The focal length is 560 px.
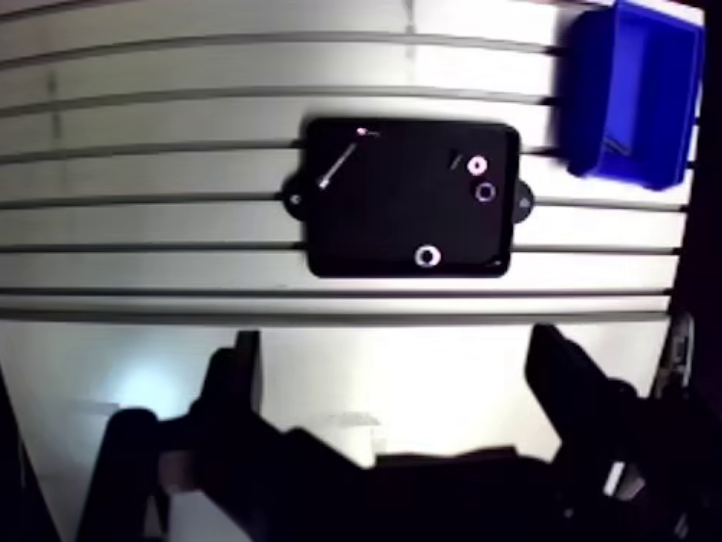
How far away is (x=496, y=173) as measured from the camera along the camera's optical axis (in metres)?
0.517

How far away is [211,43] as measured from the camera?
46.4 cm

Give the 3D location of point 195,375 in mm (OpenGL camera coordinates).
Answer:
(-176, -113, -568)

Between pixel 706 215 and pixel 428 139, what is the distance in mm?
1401

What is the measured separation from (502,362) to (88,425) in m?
0.485

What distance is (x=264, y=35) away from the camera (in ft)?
1.532

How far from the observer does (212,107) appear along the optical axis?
18.96 inches

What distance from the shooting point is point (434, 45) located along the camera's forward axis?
1.562 ft

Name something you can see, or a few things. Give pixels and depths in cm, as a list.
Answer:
- blue bin [584,90]: 47.1 cm
- bolt [335,165]: 49.7 cm
- tray [398,224]: 53.0 cm

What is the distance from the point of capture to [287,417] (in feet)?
1.945

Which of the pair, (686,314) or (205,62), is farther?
(686,314)

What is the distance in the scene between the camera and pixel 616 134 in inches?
20.18

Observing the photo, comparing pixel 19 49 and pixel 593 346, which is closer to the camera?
pixel 19 49

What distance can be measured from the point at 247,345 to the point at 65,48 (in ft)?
1.487

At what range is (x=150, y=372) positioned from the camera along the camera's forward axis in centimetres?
56.2

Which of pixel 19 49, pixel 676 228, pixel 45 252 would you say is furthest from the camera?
pixel 676 228

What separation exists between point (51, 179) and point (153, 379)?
242mm

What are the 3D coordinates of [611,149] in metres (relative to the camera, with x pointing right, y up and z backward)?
(0.258, 0.123, -0.514)
